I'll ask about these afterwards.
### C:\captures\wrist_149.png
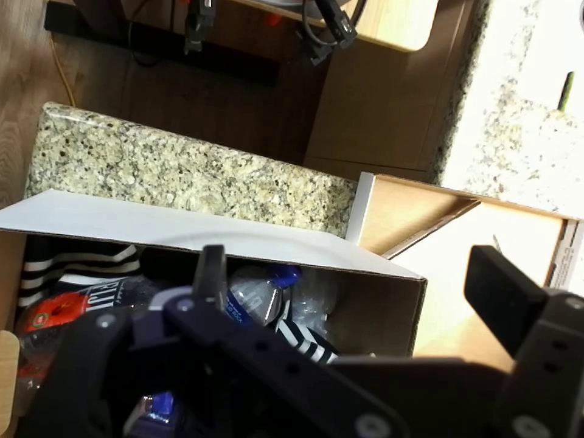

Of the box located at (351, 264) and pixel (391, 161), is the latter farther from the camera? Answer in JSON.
{"answer": true}
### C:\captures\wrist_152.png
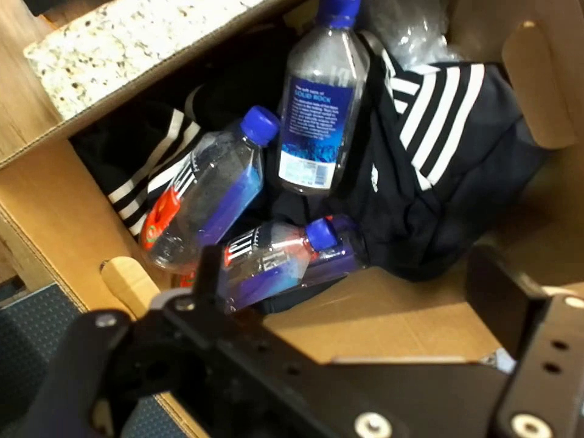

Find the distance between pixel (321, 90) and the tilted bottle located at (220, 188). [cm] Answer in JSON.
{"answer_cm": 11.8}
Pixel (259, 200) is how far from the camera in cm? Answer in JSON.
{"answer_cm": 45.9}
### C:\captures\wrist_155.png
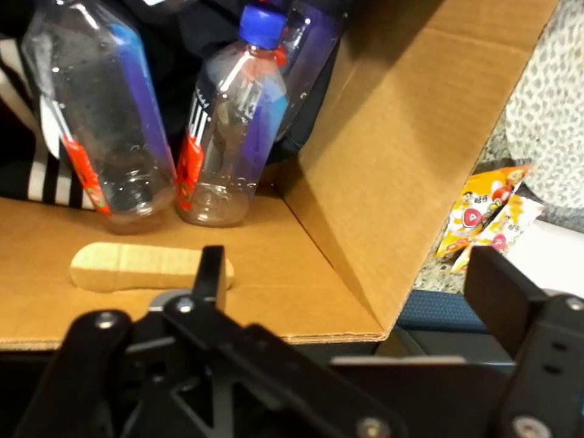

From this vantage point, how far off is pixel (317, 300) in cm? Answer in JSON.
{"answer_cm": 34.6}
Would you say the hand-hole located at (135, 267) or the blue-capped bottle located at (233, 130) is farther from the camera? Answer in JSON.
{"answer": "blue-capped bottle"}
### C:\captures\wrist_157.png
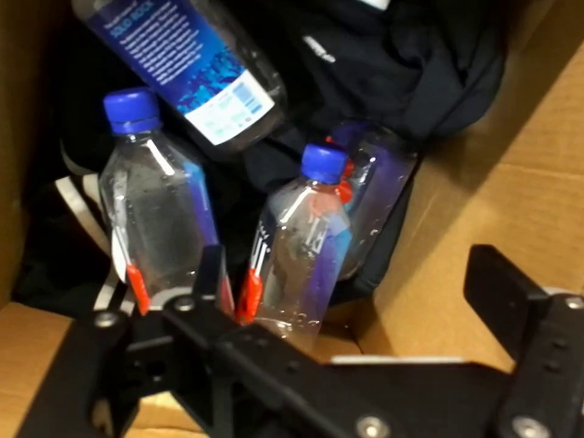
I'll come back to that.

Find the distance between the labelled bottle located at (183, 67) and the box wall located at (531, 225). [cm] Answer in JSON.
{"answer_cm": 22.8}
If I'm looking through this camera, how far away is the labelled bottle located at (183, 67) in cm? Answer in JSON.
{"answer_cm": 25.6}
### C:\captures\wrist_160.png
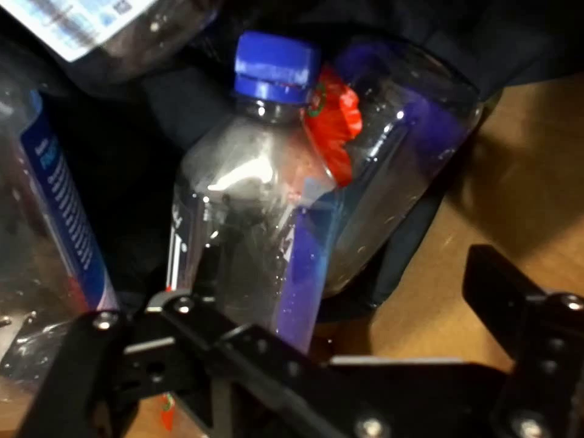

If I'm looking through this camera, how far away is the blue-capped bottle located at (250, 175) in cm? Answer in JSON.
{"answer_cm": 16.0}
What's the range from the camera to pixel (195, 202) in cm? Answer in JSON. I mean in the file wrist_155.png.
{"answer_cm": 37.6}
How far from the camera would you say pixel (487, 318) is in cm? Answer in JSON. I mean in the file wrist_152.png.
{"answer_cm": 15.2}
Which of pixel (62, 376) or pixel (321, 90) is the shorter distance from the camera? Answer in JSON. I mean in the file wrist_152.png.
{"answer": "pixel (62, 376)"}
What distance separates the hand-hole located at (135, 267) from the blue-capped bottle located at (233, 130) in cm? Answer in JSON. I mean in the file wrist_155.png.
{"answer_cm": 12.4}
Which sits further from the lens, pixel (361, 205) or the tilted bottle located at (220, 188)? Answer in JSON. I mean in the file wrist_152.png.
{"answer": "pixel (361, 205)"}
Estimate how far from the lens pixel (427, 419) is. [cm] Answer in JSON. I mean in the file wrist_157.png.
{"answer_cm": 8.3}
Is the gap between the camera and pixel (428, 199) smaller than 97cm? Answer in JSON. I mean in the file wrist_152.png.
{"answer": true}
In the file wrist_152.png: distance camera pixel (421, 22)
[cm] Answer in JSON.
{"answer_cm": 42.5}
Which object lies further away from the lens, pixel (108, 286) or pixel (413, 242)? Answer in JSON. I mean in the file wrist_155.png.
{"answer": "pixel (413, 242)"}
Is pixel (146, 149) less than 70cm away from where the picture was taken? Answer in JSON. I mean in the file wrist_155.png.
{"answer": true}
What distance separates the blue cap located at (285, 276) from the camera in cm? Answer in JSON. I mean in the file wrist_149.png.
{"answer_cm": 45.6}
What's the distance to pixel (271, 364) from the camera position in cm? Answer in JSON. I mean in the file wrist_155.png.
{"answer_cm": 8.7}
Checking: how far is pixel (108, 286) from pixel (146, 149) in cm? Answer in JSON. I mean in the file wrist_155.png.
{"answer_cm": 9.8}
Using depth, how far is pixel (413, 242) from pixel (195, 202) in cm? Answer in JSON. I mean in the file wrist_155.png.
{"answer_cm": 18.0}
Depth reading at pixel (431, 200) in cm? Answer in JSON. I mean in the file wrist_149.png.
{"answer_cm": 71.3}
